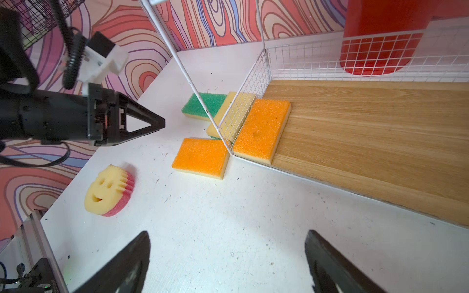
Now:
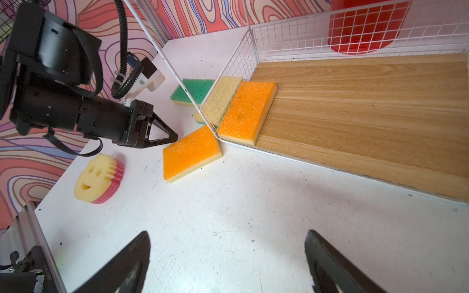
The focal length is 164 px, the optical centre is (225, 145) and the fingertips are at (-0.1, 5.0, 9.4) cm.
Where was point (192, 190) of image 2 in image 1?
[207, 206]
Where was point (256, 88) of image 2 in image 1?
[271, 107]
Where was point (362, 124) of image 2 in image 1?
[380, 148]
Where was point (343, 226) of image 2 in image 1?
[365, 252]
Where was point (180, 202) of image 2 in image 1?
[194, 219]
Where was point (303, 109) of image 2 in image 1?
[319, 130]
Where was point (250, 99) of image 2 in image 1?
[265, 118]
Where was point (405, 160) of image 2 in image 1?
[426, 188]
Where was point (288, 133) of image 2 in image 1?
[305, 153]
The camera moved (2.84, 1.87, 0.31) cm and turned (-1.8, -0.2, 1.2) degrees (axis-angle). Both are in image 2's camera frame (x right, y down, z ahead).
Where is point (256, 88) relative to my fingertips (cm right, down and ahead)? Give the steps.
Same point in image 1: (271, 107)
Lens distortion: small
Without the rotation = (271, 107) rotated by (1.8, 0.2, -1.2) degrees = (271, 101)
Parallax in x = 271 − 256 = 15 px
Pixels from centre = 271 − 225 = 46 px
Depth = (focal length × move right − pixels from centre × move ahead) / parallax = (164 × 2.84 − 46 × 0.31) / 15 = (465.76 − 14.26) / 15 = 451.5 / 15 = 30.1 cm
Right of the camera ≈ 5.8 cm
Down from the camera ≈ -9.8 cm
Offset = (right, down, depth) − fingertips = (5.8, -9.8, 30.1) − (-0.1, 5.0, 9.4) = (5.9, -14.8, 20.7) cm
Would closing now pinch that exact spot? no
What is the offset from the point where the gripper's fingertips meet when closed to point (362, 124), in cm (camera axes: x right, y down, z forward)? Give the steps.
Same point in image 1: (380, 148)
Lens distortion: small
Without the rotation = (380, 148) rotated by (1.8, 0.2, -1.2) degrees = (381, 140)
Parallax in x = 381 − 362 = 19 px
Pixels from centre = 381 − 225 = 156 px
Depth = (focal length × move right − pixels from centre × move ahead) / parallax = (164 × 2.84 − 156 × 0.31) / 19 = (465.76 − 48.36) / 19 = 417.4 / 19 = 22.0 cm
Right of the camera ≈ 18.6 cm
Down from the camera ≈ -2.7 cm
Offset = (right, down, depth) − fingertips = (18.6, -2.7, 22.0) − (-0.1, 5.0, 9.4) = (18.7, -7.7, 12.6) cm
Would closing now pinch that exact spot? no
